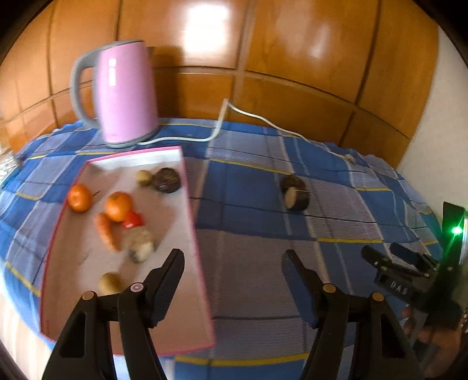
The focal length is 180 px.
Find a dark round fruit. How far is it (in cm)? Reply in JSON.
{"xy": [166, 181], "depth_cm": 24.1}
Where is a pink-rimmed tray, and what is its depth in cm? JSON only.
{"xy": [111, 170], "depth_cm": 27.3}
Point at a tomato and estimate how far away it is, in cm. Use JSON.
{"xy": [134, 219], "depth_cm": 18.7}
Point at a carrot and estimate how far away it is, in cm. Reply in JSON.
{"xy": [101, 221], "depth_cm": 18.0}
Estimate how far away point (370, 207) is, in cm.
32.0
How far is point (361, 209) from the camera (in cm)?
31.2
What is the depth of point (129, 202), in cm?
19.8
